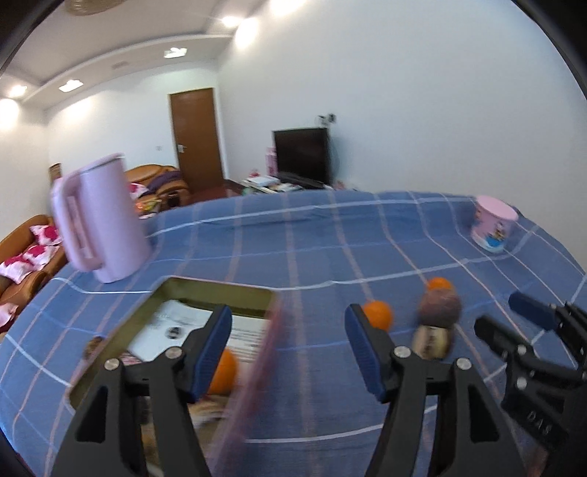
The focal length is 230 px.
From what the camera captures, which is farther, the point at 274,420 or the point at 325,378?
the point at 325,378

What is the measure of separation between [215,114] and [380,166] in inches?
143.09

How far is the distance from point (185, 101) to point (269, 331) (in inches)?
176.56

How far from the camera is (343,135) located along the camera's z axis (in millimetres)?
1461

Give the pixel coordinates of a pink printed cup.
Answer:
(493,228)

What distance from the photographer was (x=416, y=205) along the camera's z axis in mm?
390

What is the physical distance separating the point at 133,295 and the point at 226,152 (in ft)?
13.619

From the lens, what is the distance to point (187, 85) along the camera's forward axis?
300.8cm

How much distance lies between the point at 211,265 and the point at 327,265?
18.0cm

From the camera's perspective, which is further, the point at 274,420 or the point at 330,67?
the point at 330,67

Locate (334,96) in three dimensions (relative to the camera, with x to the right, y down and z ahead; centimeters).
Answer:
(35.5, -114.9, 135.8)

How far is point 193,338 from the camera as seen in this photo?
8.0 cm

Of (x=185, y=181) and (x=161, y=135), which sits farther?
(x=185, y=181)

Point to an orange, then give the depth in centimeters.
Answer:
(224, 371), 15.0 centimeters

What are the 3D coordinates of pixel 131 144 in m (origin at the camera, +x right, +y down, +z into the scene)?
(-2.733, -1.870, 2.924)

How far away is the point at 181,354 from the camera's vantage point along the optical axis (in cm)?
6.8

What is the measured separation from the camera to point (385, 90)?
3.280ft

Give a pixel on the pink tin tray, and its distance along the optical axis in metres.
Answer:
(165,294), 0.242 metres

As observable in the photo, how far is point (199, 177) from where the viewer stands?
12.816ft

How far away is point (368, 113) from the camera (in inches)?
47.07

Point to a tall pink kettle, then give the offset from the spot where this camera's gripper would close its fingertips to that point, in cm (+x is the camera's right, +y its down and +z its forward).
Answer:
[99, 224], offset (-30.8, -7.9, 14.1)
